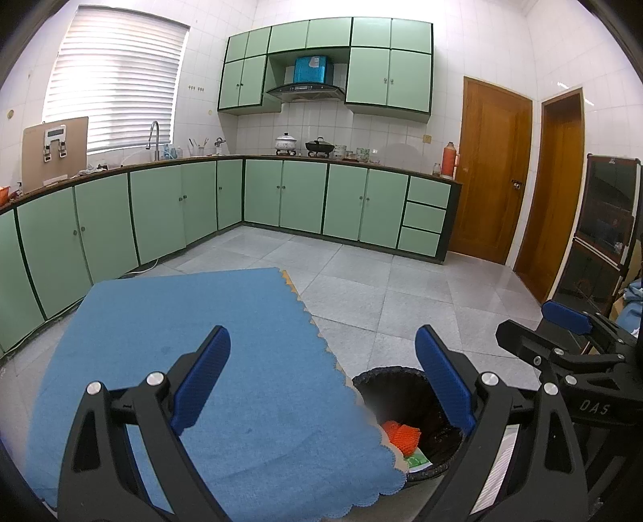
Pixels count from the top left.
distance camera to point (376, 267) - 198 cm
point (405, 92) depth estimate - 174 cm
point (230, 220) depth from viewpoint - 241 cm
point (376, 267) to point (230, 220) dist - 154 cm
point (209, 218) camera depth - 209 cm
